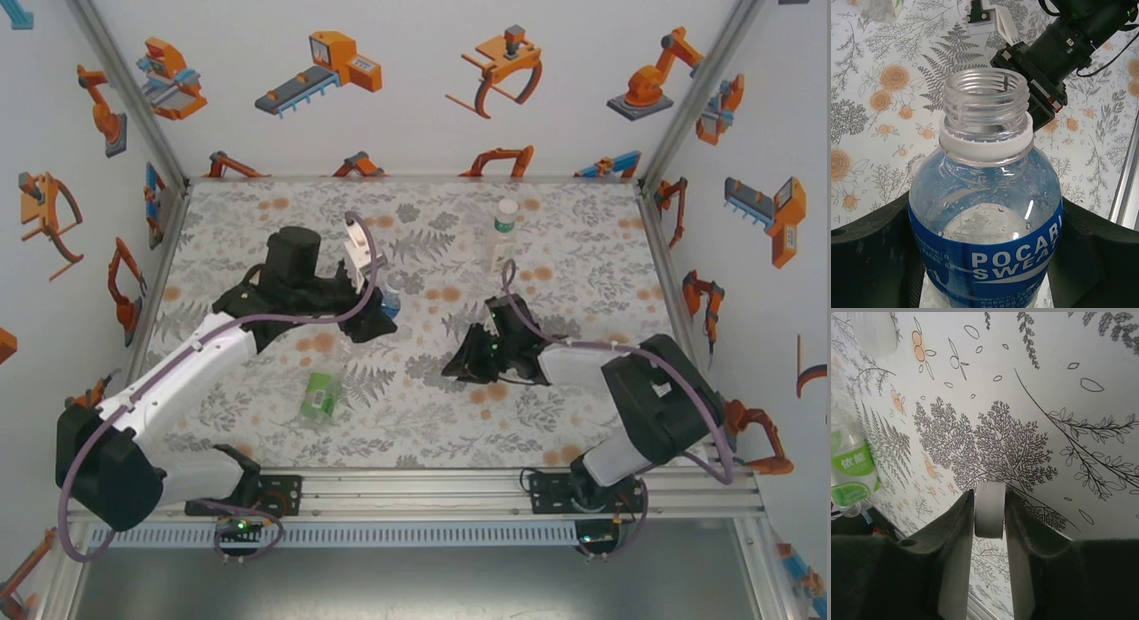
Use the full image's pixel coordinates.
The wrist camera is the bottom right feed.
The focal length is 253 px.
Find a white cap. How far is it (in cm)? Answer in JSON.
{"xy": [990, 518], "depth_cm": 13.4}
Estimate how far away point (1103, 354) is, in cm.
7.9
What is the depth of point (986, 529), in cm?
13.5
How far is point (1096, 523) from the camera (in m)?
0.113
